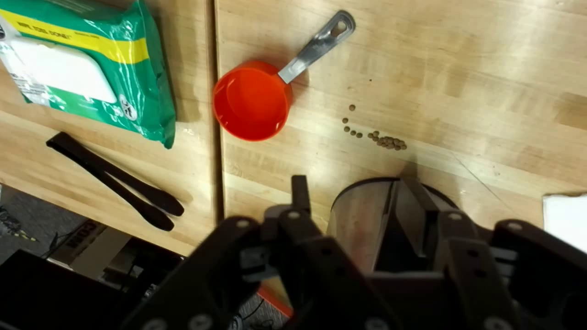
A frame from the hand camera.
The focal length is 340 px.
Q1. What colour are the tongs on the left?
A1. The tongs are black.

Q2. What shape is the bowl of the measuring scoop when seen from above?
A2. The bowl of the scoop is round.

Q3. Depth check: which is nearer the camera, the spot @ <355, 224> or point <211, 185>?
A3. The spot @ <355, 224>

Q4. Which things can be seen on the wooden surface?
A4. A measuring scoop, small brown pellets, a packet, black tongs, a metallic container and a white item

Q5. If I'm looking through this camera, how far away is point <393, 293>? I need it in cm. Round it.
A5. Approximately 9 cm

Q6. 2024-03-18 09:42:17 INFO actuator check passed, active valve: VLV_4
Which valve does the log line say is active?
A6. VLV_4

